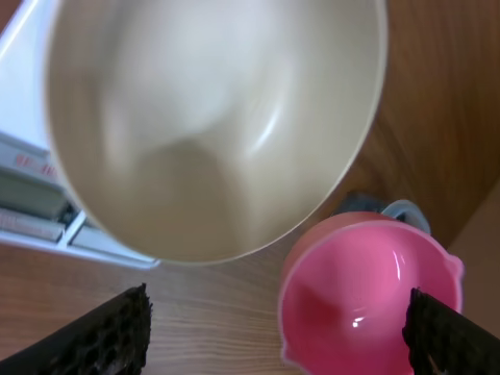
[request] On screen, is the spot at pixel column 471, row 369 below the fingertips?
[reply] yes
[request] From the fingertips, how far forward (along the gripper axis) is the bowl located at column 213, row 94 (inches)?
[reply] 5.4 in
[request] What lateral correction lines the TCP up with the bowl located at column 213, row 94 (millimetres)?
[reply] 43 mm left
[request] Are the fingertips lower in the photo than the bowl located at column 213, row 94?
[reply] yes
